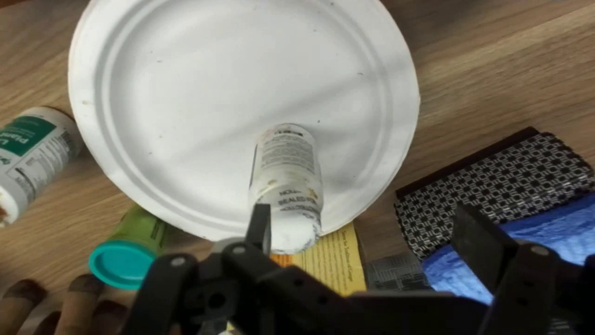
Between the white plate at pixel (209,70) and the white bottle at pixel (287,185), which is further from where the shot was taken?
The white plate is more distant.
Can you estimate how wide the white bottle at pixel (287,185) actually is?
1.7 in, roughly.
